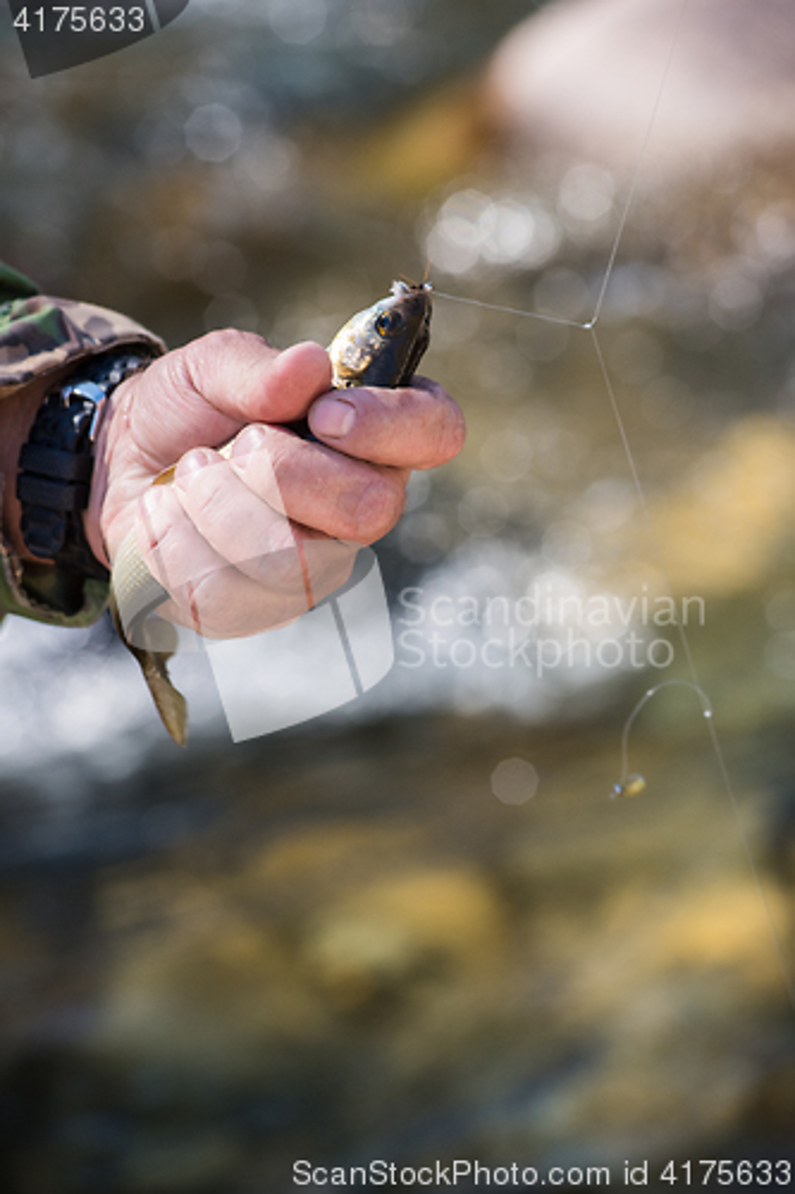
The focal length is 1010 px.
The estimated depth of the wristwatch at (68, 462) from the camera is 26 cm.
